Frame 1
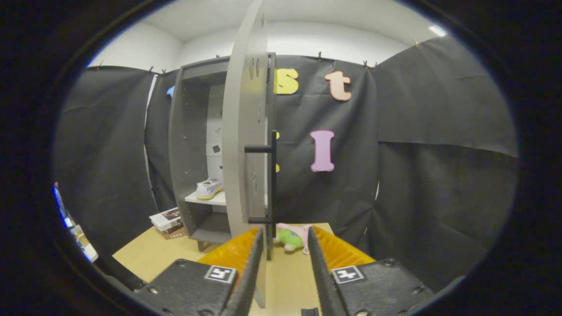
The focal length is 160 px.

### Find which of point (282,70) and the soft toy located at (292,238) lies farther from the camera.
point (282,70)

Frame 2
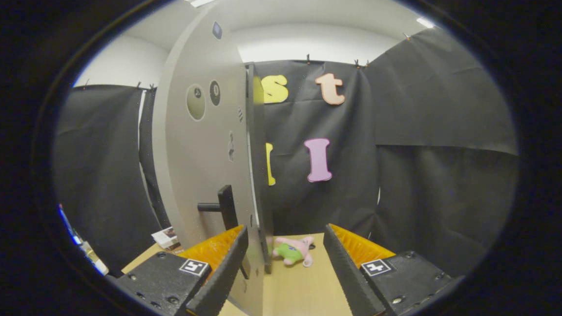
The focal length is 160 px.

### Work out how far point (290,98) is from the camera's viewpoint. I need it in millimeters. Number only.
932

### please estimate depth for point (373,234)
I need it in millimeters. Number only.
873

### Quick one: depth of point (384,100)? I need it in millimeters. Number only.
744

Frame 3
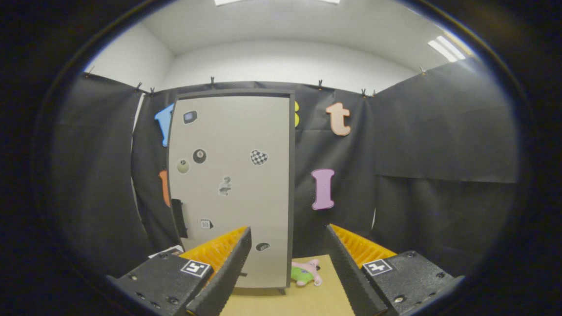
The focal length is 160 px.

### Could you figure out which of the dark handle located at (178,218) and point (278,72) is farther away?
point (278,72)

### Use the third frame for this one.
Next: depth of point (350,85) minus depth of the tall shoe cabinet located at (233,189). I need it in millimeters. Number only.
638

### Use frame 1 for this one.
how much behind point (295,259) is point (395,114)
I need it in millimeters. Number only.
137

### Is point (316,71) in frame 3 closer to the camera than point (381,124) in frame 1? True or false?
false

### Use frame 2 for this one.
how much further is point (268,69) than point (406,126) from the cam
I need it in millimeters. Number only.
341

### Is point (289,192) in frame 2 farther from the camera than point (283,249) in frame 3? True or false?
true

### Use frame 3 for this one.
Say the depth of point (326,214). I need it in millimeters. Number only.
947

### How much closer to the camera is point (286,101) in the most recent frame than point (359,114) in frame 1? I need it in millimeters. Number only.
500

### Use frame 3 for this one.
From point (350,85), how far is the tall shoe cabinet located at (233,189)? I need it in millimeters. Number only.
1225

